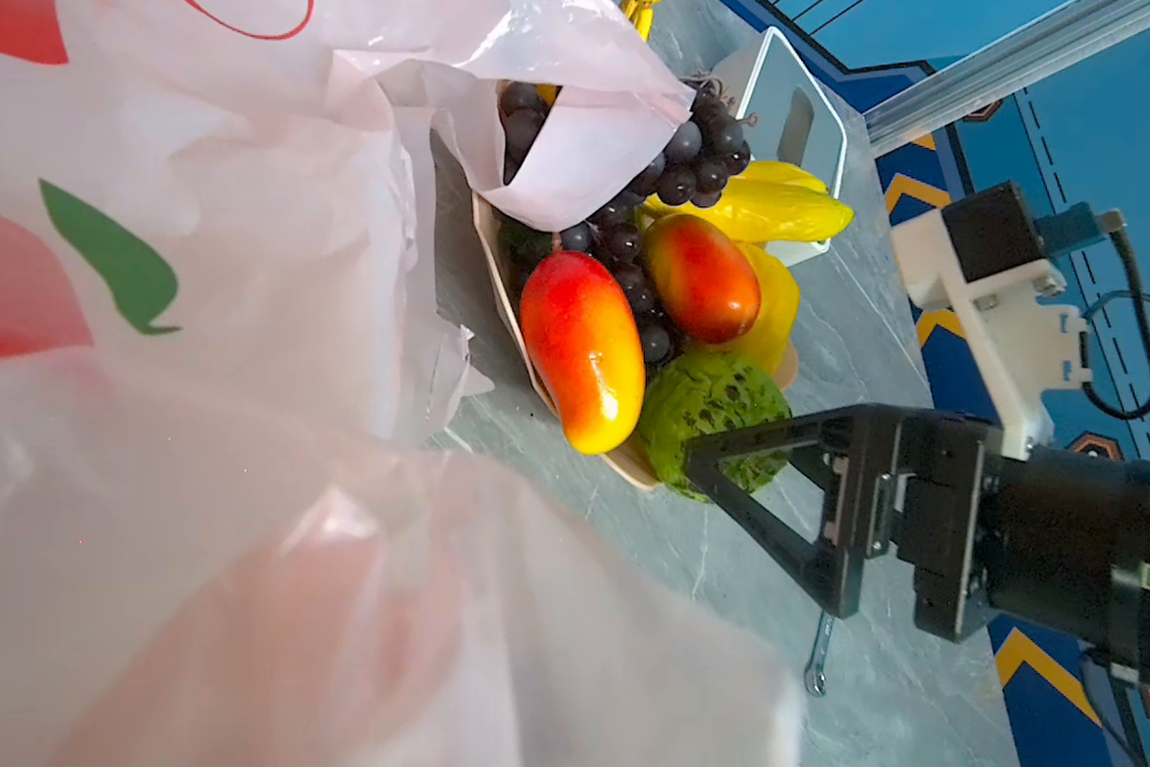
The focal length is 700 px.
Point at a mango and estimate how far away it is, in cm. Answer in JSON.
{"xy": [580, 332], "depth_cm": 29.4}
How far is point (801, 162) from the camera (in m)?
0.563
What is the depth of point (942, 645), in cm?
60.2
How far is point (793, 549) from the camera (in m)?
0.254
